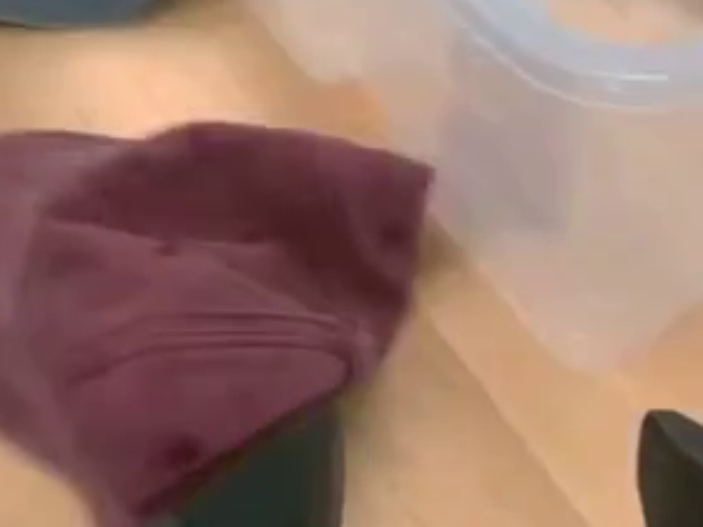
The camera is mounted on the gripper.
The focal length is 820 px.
**which one closer to camera, the surface at (473, 407) or the surface at (490, 18)? Answer in a sentence.**
Of the surface at (490, 18) and the surface at (473, 407), the one nearer the lens is the surface at (490, 18).

**Which is closest to the camera between the surface at (106, 99) and the surface at (227, 307)? Answer in a sentence.**
Depth-wise, of the surface at (106, 99) and the surface at (227, 307), the nearer is the surface at (227, 307).

**What depth would a depth sensor at the camera report for the surface at (131, 249)? Answer in a sentence.**
The distance between the lens and the surface at (131, 249) is 282 mm.

**Estimate how far from the lens the surface at (192, 304) is. Answer in a sentence.**
Along the camera's viewing axis, the surface at (192, 304) is 261 mm out.

